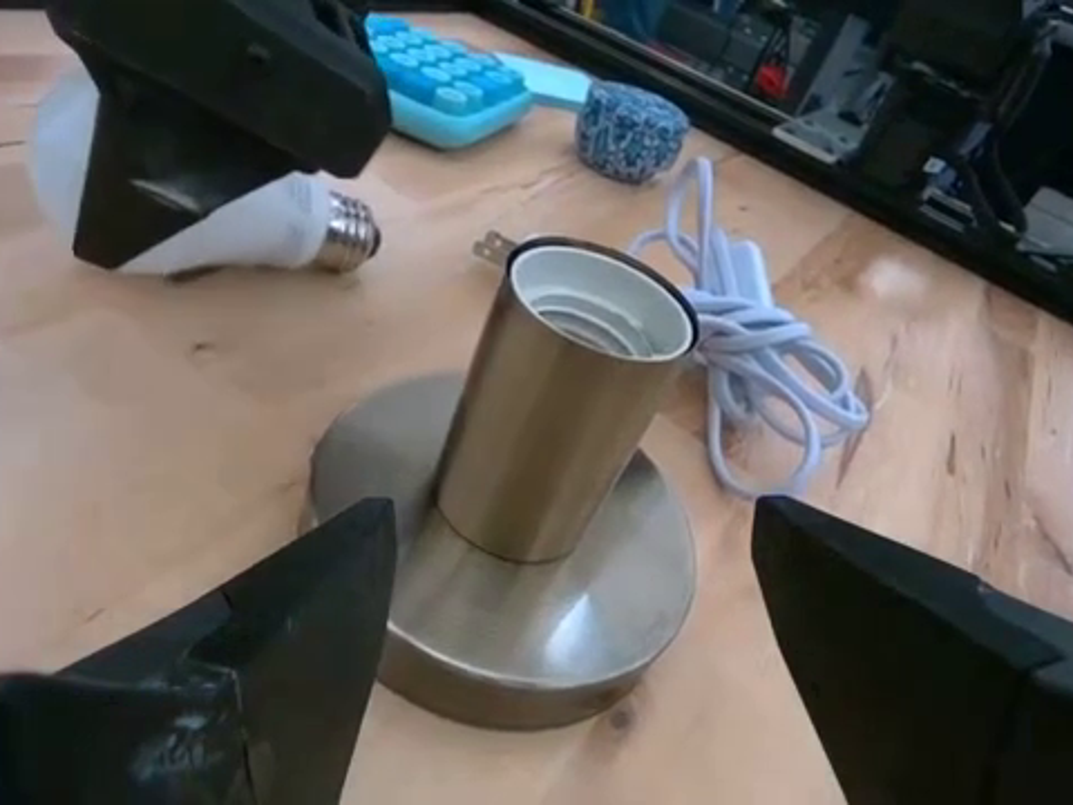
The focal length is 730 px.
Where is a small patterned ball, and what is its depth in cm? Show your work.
Pixel: (629, 121)
Opposite edges: (581, 115), (676, 153)
Apparent size = sqrt((676 - 581)^2 + (153 - 115)^2) = 102 px
Real size: about 5.7 cm
Depth = focal length * real size / apparent size = 730 * 5.7 / 102 = 40.8 cm
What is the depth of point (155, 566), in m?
0.15
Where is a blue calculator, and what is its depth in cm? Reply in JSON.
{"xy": [461, 97], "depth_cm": 36.0}
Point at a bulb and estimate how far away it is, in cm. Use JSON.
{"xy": [291, 224], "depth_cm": 23.2}
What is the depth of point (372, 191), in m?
0.32
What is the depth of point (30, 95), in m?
0.29
